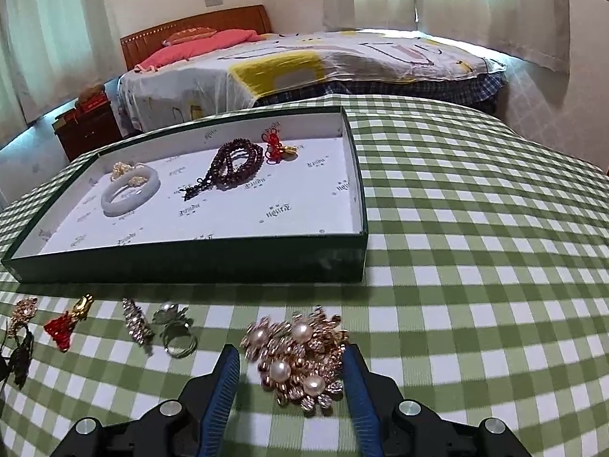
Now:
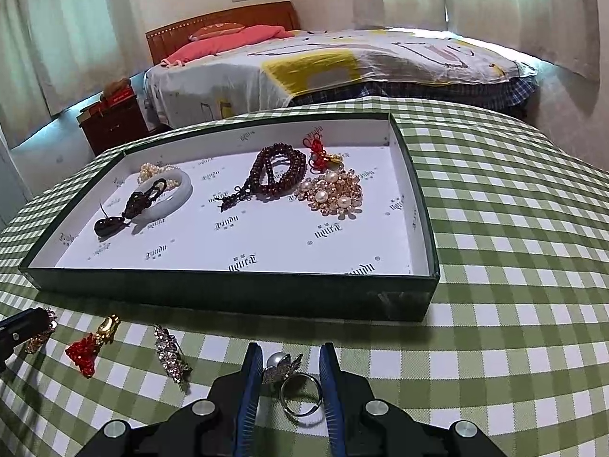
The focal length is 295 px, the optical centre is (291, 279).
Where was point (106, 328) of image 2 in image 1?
[81, 306]
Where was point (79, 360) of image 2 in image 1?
[56, 336]
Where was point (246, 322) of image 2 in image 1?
[203, 290]
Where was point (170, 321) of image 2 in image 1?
[137, 295]
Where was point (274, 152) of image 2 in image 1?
[234, 147]
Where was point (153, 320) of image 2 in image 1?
[123, 296]
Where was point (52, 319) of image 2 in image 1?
[32, 306]
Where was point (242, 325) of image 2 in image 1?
[199, 293]
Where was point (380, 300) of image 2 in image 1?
[321, 264]
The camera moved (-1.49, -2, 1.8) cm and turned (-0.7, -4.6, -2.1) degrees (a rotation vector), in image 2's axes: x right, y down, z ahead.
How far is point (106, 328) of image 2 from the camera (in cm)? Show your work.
In image 1: (81, 306)
Lens distortion: too large to triangulate
Depth by eye ≈ 16.3 cm
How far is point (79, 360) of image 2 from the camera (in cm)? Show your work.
In image 1: (56, 336)
Lens distortion: too large to triangulate
Depth by eye ≈ 14.4 cm
